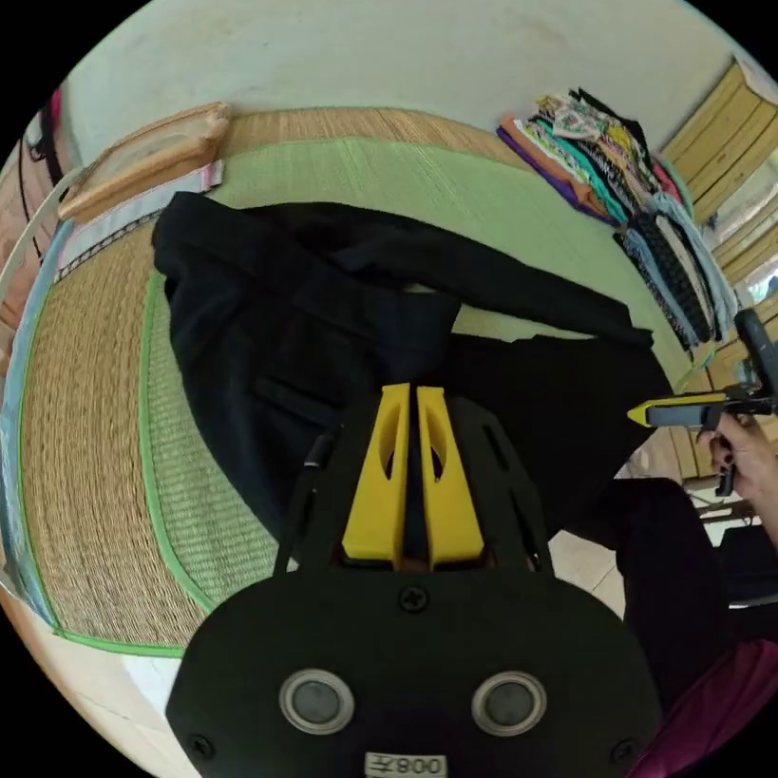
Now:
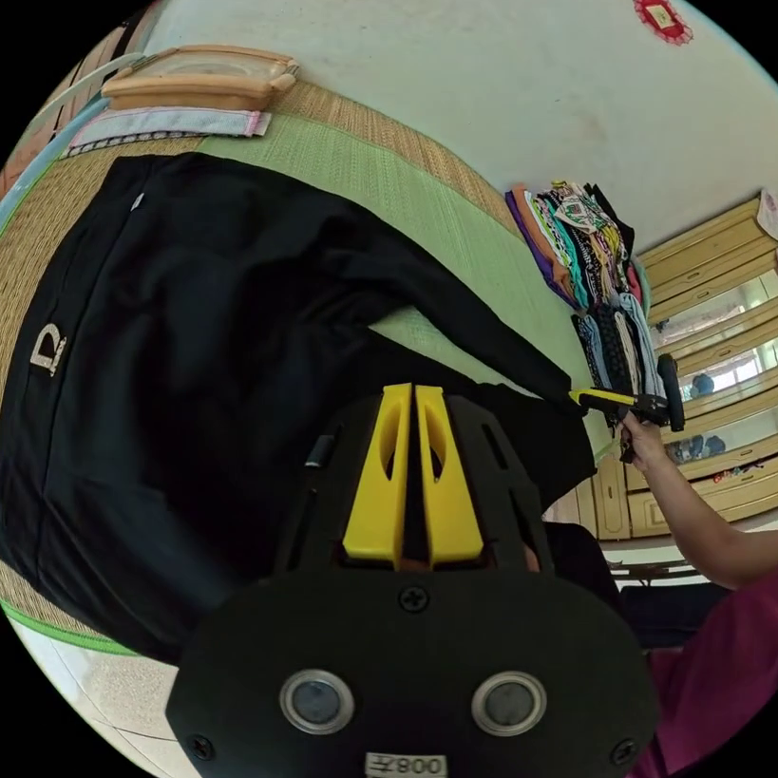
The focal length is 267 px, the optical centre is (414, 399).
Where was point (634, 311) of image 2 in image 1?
[674, 211]
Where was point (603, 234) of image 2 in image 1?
[610, 135]
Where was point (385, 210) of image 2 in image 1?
[361, 197]
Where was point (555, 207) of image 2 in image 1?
[550, 125]
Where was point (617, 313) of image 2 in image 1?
[658, 217]
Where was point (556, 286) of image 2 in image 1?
[584, 207]
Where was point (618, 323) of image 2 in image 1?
[663, 229]
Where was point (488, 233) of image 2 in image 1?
[488, 176]
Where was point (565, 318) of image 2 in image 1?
[606, 239]
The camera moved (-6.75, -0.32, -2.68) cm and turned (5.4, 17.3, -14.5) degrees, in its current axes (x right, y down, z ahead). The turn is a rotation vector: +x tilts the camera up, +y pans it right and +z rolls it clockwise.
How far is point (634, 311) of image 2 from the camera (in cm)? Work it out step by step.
Match in image 1: (674, 211)
Lens distortion: too large to triangulate
Depth by eye ≈ 77.1 cm
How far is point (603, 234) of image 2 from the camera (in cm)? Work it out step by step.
Match in image 1: (610, 135)
Lens distortion: too large to triangulate
Depth by eye ≈ 71.9 cm
